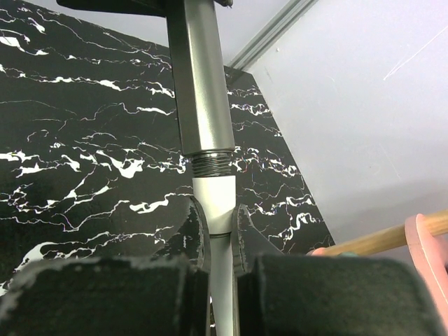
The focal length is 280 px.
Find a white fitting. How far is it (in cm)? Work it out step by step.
Position in the image: (215, 192)
Edges: (213, 177), (217, 234)
Apparent span = √((217 - 213)² + (234 - 177)²) = 57 px
True span ≈ 2.8 cm
Depth = focal length × true span / apparent span = 280 × 2.8 / 57 = 13.8 cm
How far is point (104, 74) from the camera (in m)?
0.370
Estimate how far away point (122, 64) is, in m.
0.401
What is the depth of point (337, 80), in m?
0.562
